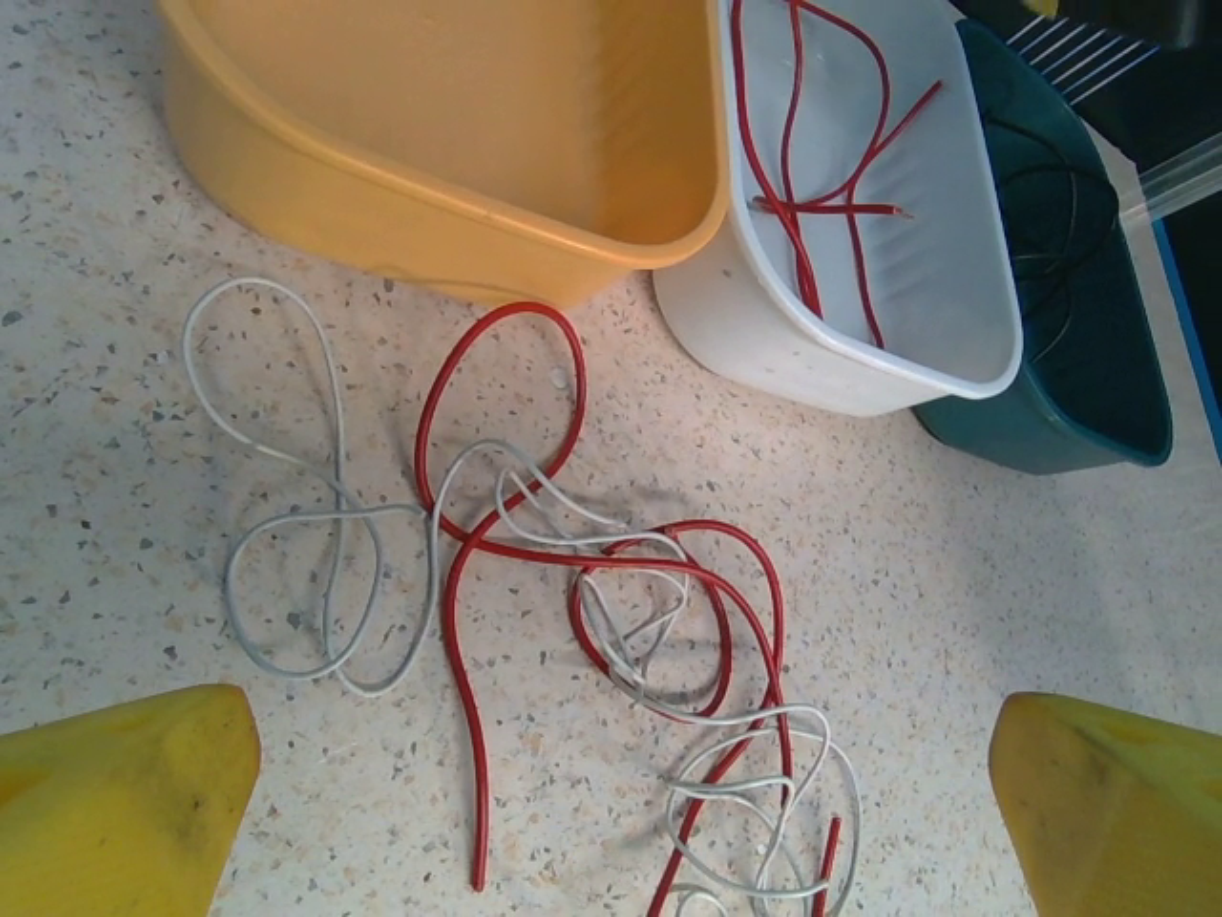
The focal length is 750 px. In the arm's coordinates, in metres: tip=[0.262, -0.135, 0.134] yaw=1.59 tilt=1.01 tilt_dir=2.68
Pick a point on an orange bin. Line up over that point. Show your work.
Orange bin: at (442, 211)
Going straight down, the gripper lands at: (339, 737)
Offset right in the image ~ -0.009 m, ignoring height (the point only appears right of the landing spot because of the viewpoint)
Offset up in the image ~ 0.119 m
Image right, in the arm's axes = (cos(yaw), sin(yaw)) = (cos(1.59), sin(1.59)) = (-0.019, 1.000)
Image up, in the arm's axes = (-sin(yaw), cos(yaw)) = (-1.000, -0.019)
Move = offset right * image right + offset up * image up = -0.009 * (-0.019, 1.000) + 0.119 * (-1.000, -0.019) = (-0.119, -0.011) m
Target = tip + move = (0.262, -0.135) + (-0.119, -0.011) = (0.143, -0.146) m
Length of the move = sqrt((-0.119)**2 + (-0.011)**2) = 0.120 m
Already lined up (within 0.02 m)? 0.120 >= 0.02, so no
